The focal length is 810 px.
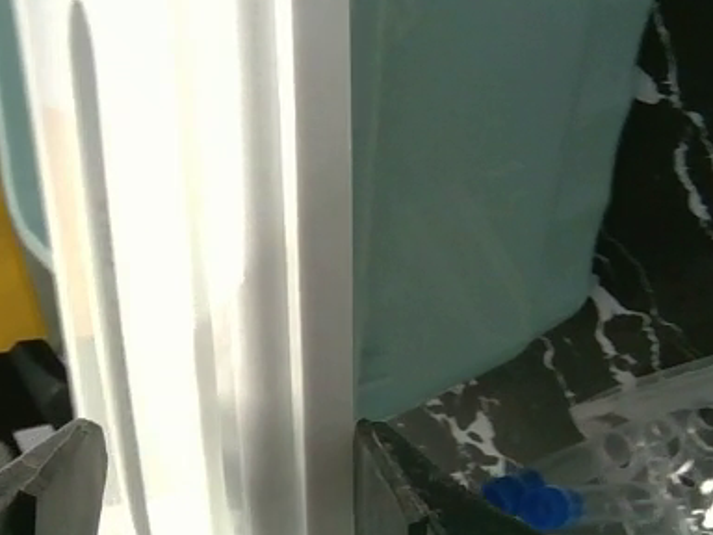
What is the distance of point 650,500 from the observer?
1.023ft

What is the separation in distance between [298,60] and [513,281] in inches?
6.56

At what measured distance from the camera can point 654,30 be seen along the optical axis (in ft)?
0.91

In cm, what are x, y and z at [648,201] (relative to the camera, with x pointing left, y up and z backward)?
(-9.9, 2.2, -29.1)

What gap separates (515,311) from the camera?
28.3 centimetres

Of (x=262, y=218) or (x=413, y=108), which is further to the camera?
(x=413, y=108)

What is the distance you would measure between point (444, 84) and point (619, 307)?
0.440 feet

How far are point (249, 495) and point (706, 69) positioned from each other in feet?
0.67

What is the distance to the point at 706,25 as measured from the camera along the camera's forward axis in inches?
10.44

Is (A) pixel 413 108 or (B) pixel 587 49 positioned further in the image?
(B) pixel 587 49

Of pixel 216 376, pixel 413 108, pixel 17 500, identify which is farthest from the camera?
pixel 413 108

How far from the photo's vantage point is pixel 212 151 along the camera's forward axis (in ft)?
0.47

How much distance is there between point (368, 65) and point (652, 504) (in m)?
0.22

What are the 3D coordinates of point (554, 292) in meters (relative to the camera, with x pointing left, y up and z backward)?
(-0.069, -0.010, -0.297)

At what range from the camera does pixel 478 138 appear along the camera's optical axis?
0.23m

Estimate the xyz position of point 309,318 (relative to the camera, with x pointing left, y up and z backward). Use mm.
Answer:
(8, -9, -134)

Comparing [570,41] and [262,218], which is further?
[570,41]

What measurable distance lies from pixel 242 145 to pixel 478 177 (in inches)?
4.76

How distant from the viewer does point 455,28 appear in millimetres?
211

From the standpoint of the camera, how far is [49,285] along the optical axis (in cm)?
62.0

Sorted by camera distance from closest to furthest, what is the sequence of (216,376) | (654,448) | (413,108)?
(216,376), (413,108), (654,448)

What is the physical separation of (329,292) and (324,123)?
27 millimetres

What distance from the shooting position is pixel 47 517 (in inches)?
3.85
